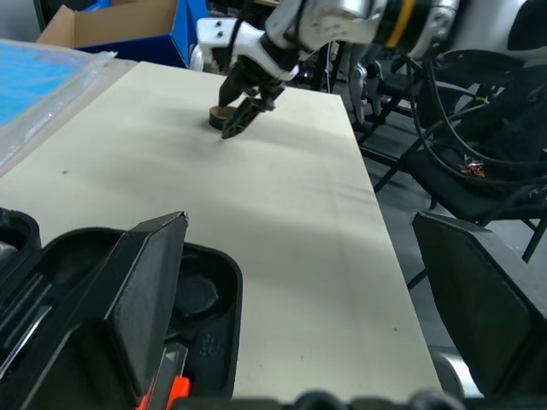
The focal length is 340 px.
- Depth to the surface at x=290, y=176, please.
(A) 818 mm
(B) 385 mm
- (B)
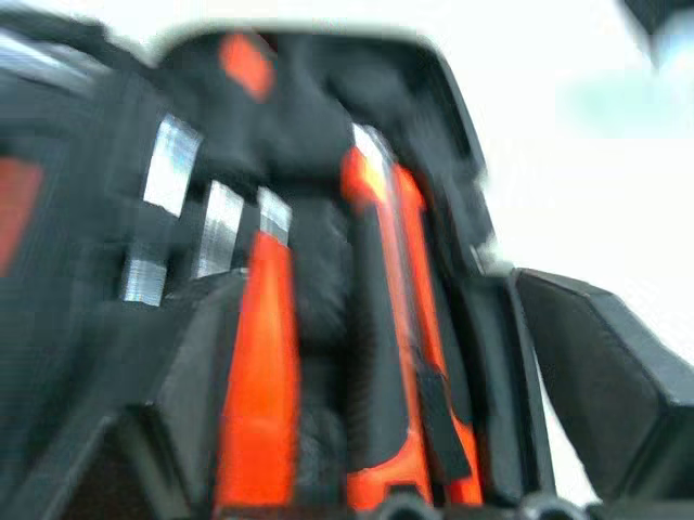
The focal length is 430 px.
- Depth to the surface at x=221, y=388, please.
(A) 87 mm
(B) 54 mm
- (A)
